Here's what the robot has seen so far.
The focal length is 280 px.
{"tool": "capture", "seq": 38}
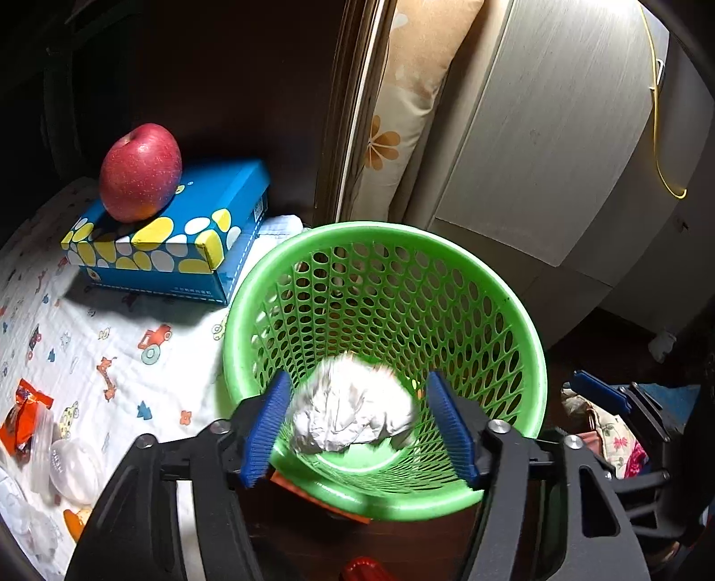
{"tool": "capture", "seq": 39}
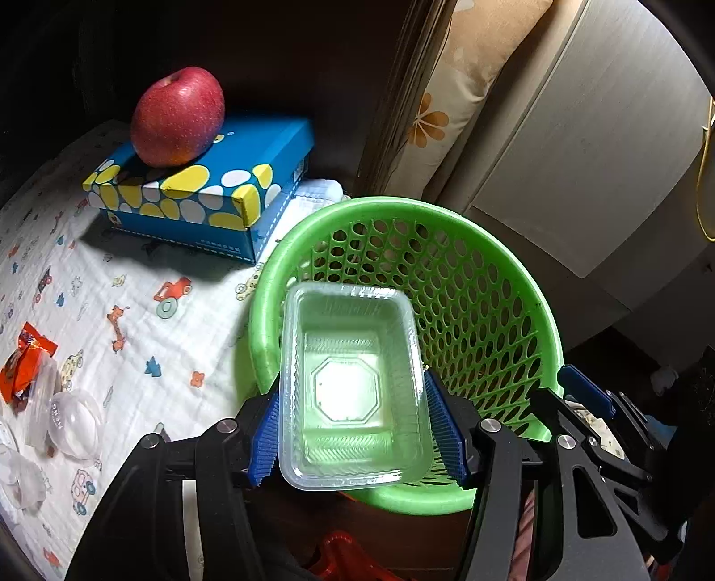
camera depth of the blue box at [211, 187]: 165 mm
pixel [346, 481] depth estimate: 87 mm
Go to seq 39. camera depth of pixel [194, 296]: 212 mm
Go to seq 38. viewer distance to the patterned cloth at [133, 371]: 186 mm
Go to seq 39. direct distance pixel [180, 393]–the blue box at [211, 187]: 154 mm
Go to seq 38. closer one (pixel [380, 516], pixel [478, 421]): pixel [478, 421]
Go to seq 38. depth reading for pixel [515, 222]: 510 mm
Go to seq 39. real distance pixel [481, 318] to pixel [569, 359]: 1054 mm
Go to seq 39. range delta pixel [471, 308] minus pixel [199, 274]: 88 mm
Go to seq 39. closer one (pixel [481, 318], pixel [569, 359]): pixel [481, 318]
